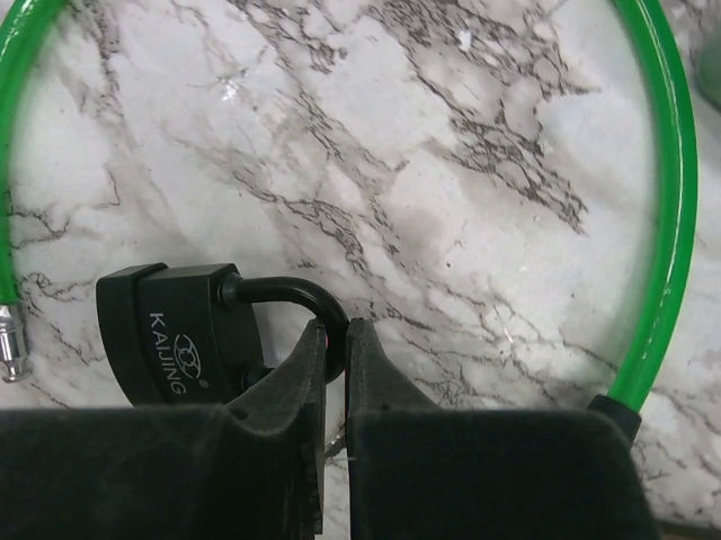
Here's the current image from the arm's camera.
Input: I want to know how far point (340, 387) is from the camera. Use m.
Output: 0.184 meters
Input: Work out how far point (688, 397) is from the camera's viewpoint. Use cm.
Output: 18.2 centimeters
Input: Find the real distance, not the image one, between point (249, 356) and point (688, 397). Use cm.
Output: 18.0 centimeters
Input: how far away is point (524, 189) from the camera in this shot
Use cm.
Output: 18.0 centimeters
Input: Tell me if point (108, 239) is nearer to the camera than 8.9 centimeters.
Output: No
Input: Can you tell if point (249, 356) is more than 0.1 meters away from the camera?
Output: Yes
